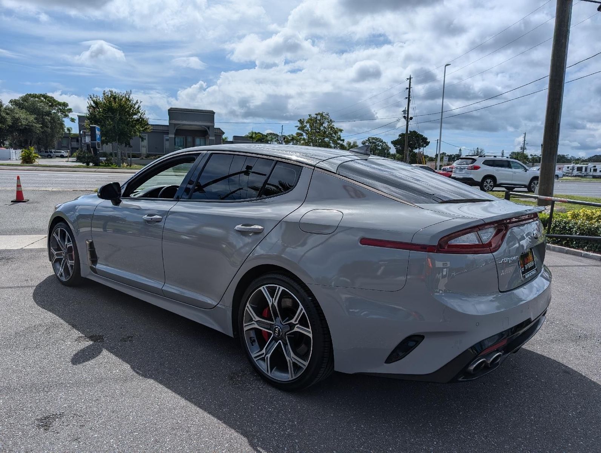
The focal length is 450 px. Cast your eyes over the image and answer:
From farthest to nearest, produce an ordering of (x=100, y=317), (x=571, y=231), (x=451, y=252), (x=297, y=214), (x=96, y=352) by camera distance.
(x=571, y=231) → (x=100, y=317) → (x=96, y=352) → (x=297, y=214) → (x=451, y=252)

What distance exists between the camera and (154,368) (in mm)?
3248

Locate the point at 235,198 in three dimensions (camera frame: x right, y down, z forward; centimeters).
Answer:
(-48, -21, 332)

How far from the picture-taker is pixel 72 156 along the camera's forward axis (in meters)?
79.1

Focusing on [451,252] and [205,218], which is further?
[205,218]

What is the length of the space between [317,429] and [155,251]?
1.98 m

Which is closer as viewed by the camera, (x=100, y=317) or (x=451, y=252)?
(x=451, y=252)

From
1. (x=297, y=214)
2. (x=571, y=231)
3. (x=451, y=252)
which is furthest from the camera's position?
(x=571, y=231)

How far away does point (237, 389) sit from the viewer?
2.98 meters

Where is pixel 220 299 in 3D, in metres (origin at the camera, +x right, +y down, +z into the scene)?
(-0.58, 0.53, 3.26)

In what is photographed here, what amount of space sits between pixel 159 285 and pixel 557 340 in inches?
136

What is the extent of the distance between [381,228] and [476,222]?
0.51 meters

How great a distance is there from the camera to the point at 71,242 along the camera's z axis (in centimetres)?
482

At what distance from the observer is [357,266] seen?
2.50m

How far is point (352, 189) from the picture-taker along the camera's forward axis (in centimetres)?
281

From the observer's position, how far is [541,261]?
3070 millimetres

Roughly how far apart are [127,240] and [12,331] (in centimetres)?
120

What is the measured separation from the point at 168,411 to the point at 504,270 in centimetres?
214

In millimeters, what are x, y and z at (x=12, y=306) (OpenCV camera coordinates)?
(-2831, 788, 4410)

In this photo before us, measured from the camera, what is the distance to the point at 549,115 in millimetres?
10352

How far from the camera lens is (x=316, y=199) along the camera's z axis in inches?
114

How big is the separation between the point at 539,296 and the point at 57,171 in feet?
117

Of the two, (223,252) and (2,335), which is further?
(2,335)
